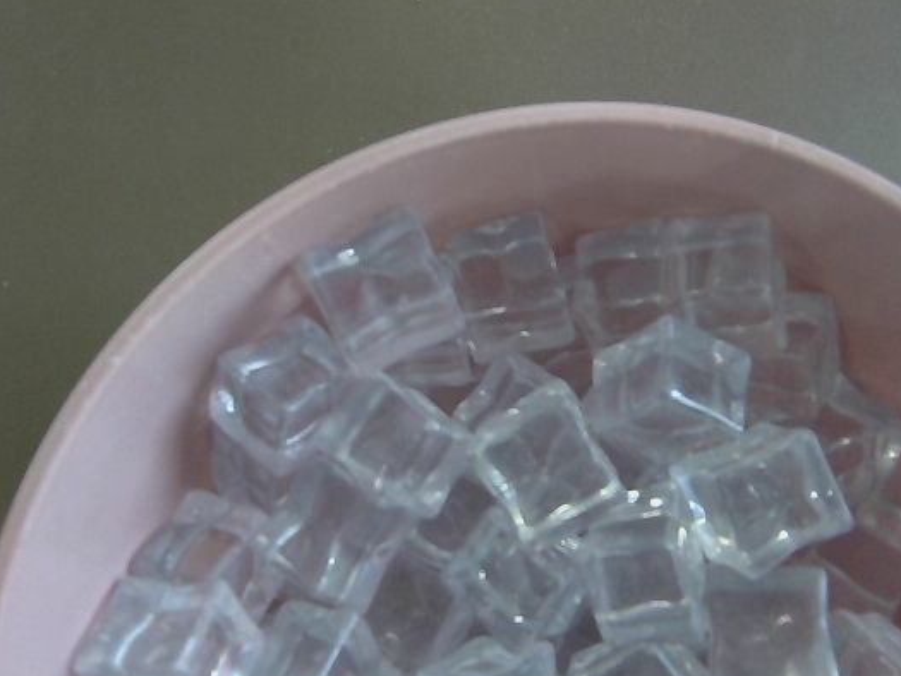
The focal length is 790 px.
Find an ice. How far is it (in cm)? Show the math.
Position in the image: (169, 654)
Opposite edges: (80, 644), (258, 660)
Size in pixels = √((258 - 80)² + (660 - 644)²) = 179 px
True size ≈ 3.6 cm
Depth = focal length × true size / size in pixels = 790 × 3.6 / 179 = 15.9 cm
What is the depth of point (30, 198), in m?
0.224
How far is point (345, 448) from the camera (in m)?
0.162
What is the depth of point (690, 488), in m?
0.157
